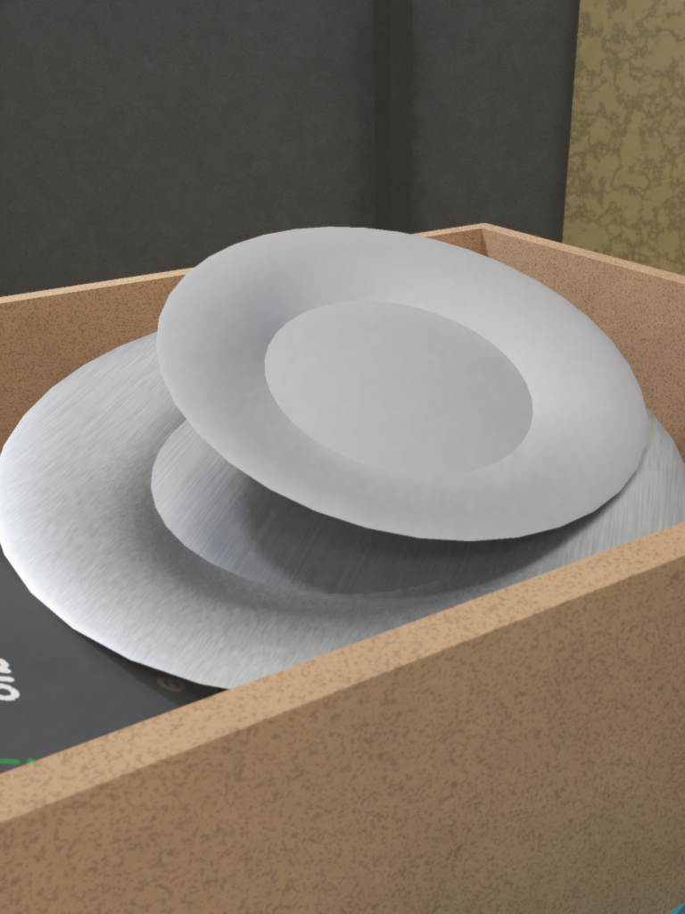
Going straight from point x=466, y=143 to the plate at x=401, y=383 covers 2.58 m.
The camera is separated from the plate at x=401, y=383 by 0.34 m.
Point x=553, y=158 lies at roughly 2.74 m from the camera.
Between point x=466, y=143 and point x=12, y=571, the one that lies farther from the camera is point x=466, y=143.
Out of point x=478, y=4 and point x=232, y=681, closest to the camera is point x=232, y=681.
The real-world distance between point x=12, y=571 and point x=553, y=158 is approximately 2.74 m.
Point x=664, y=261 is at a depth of 2.57 m.
